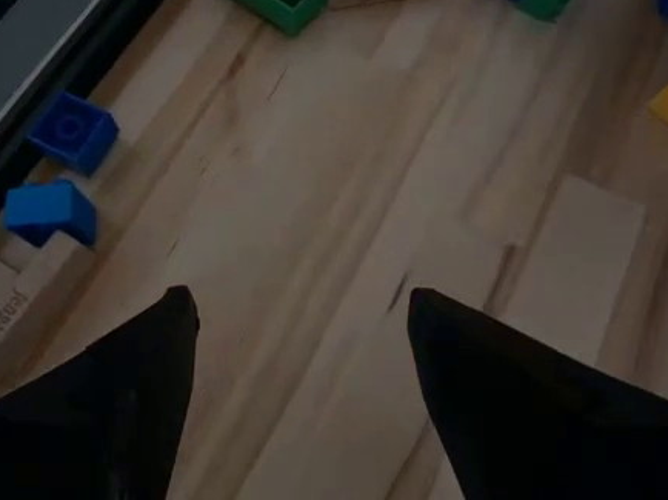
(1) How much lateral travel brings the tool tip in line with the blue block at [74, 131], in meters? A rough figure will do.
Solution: left 0.11
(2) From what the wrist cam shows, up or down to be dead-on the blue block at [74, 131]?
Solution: up
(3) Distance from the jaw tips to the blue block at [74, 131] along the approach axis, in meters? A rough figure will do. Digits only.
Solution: 0.17
